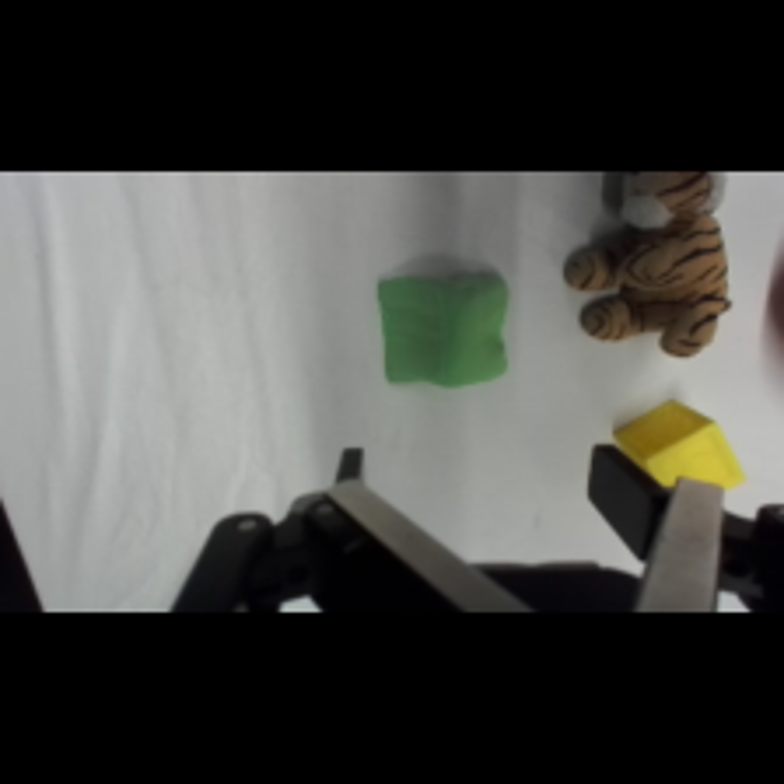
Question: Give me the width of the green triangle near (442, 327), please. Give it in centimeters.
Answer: 8.6

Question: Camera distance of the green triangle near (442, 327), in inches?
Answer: 11.5

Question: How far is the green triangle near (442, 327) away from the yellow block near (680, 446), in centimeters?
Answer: 19.2

